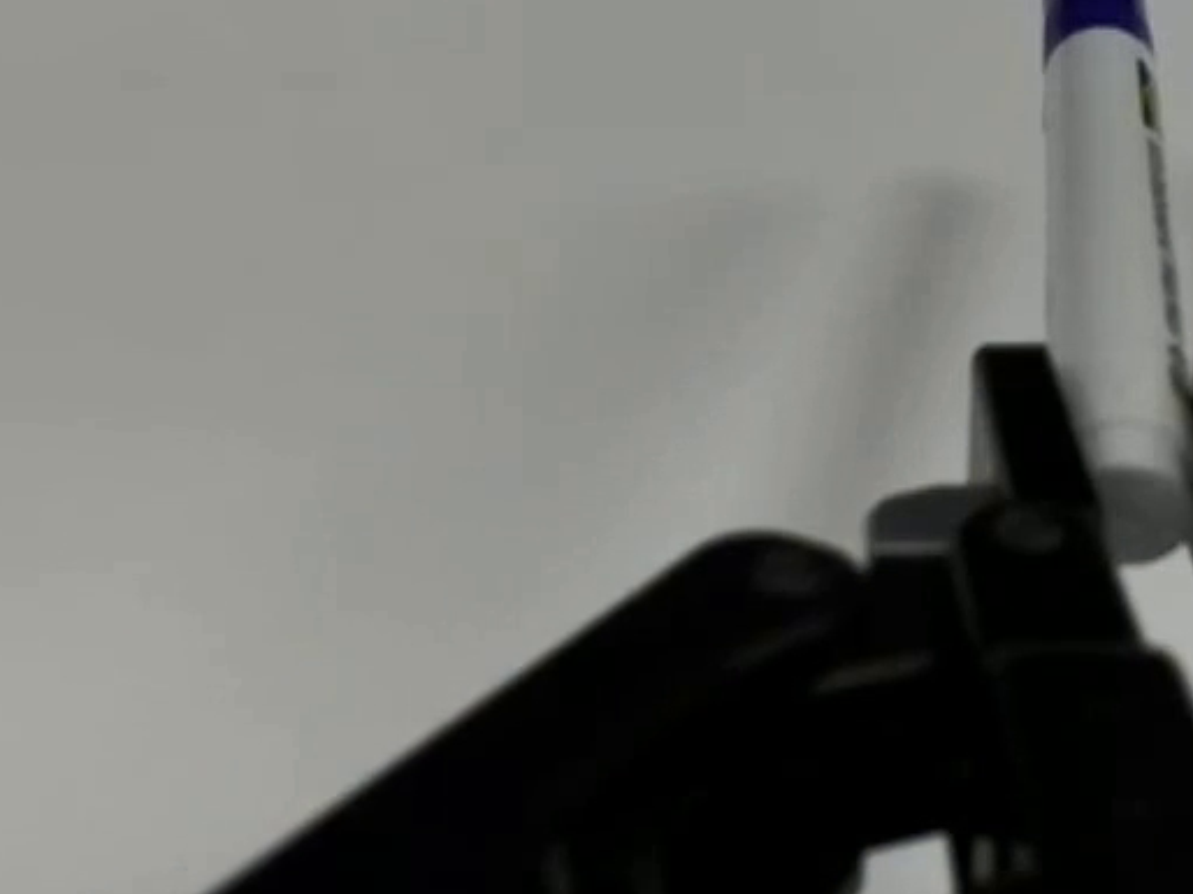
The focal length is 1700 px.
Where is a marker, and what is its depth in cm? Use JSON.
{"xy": [1112, 277], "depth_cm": 18.7}
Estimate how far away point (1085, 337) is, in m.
0.180
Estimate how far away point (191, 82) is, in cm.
28.6
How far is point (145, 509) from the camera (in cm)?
25.0
